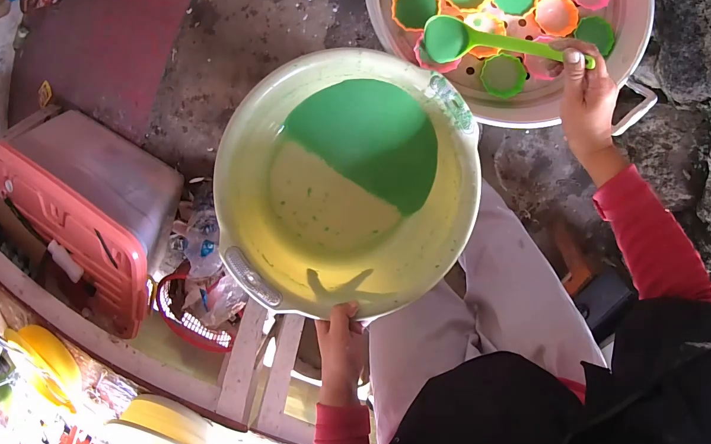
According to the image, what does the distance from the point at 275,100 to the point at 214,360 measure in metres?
1.19

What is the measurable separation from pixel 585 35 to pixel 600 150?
0.773 feet

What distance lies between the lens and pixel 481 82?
19.15 inches

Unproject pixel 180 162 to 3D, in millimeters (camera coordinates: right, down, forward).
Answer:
(-593, -200, 1114)

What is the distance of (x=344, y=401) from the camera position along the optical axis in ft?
1.27

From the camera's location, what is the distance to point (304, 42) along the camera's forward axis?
891mm

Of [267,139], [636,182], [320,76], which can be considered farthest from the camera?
[267,139]

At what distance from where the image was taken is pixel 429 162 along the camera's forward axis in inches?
19.13

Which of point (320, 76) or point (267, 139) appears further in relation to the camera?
point (267, 139)

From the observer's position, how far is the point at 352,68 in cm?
41.0

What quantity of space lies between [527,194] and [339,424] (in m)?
0.92

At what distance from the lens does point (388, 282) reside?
457mm

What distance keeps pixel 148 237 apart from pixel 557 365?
0.94m

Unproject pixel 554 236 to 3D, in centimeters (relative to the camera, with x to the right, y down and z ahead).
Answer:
(61.7, 4.0, 102.3)

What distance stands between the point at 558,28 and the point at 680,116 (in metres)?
0.42

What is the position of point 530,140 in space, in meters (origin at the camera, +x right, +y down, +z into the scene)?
(0.497, -0.244, 0.957)

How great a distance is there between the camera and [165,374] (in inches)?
26.14

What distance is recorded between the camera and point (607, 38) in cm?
40.0

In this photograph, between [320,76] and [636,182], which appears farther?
[320,76]

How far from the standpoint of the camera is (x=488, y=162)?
1.02 meters

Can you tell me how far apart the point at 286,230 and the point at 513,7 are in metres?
0.44

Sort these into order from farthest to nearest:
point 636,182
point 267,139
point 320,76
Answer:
point 267,139 > point 320,76 > point 636,182
